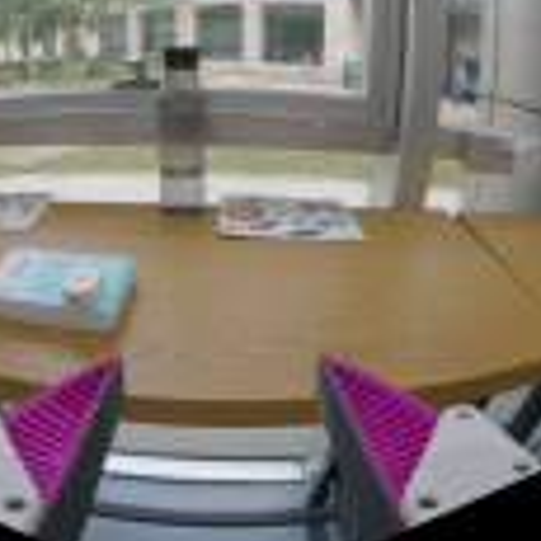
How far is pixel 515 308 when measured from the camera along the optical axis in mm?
448

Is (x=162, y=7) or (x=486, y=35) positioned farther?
(x=486, y=35)

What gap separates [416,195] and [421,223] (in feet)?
0.243

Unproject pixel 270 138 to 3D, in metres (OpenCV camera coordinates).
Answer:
(0.003, -0.221, 0.673)

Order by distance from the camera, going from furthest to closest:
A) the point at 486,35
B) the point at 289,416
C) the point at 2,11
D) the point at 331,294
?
the point at 486,35 → the point at 2,11 → the point at 331,294 → the point at 289,416

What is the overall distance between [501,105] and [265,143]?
1.271 m

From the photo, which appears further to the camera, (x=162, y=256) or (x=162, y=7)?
(x=162, y=7)

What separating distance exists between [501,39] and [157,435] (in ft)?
6.524

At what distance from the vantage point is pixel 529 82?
1.229 metres

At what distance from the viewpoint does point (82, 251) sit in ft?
1.651

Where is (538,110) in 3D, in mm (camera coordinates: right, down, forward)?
(1050, -536, 1223)

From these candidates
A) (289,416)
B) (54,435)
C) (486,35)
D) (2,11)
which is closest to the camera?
(54,435)

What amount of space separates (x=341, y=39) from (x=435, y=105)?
0.209m

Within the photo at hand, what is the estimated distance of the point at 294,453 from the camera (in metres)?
1.344

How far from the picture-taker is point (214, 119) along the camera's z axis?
645 millimetres

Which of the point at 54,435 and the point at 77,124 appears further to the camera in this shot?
the point at 77,124

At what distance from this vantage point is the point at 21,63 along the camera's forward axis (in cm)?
61.1

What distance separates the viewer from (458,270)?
527 millimetres

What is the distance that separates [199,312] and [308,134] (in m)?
0.399

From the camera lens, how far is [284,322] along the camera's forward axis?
16.53 inches

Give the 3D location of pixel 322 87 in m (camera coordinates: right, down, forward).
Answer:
(0.102, -0.328, 0.695)

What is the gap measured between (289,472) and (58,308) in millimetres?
1156

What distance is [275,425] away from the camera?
337 mm
